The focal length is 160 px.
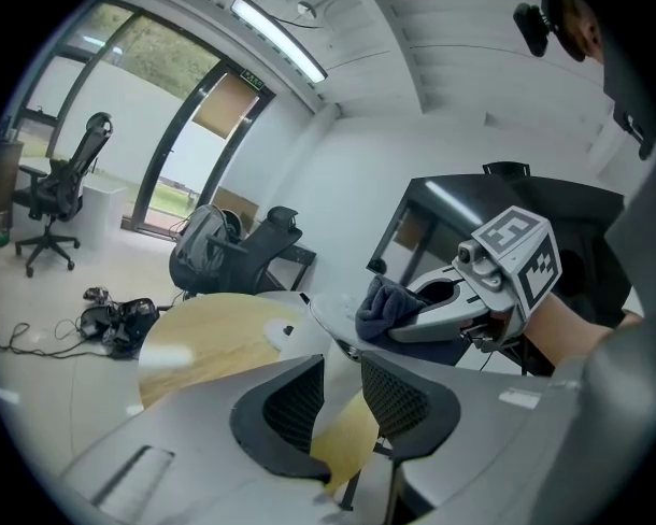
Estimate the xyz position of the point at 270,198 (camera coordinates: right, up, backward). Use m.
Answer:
(-0.792, 0.880, -2.095)

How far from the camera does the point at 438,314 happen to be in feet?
0.430

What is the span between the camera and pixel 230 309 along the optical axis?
443mm

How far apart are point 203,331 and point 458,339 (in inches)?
18.89

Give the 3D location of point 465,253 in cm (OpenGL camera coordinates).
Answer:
(15.1, 1.1, -14.5)

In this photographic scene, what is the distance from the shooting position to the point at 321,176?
6.058ft

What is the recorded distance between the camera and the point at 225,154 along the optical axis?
1825 mm

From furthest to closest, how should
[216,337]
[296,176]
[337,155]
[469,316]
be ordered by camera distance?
[296,176] → [337,155] → [216,337] → [469,316]

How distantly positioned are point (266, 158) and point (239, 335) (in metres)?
2.454

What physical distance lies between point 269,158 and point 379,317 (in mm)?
2628

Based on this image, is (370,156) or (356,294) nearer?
(356,294)

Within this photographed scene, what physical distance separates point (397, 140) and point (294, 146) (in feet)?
4.799

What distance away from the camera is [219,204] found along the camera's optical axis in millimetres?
1872

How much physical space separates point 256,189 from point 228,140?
828 millimetres

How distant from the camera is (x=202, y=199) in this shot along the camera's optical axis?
1925mm

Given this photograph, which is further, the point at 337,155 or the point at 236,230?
the point at 337,155

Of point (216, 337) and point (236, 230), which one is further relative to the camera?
point (236, 230)

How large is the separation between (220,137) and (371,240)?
7.916 ft

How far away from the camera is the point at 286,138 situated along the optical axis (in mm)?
2056

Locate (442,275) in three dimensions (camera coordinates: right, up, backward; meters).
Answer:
(0.140, -0.016, -0.173)

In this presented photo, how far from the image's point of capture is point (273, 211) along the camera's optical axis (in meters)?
1.268

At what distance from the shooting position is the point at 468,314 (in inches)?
4.39

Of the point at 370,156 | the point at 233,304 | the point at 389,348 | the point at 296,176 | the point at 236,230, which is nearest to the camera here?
the point at 389,348
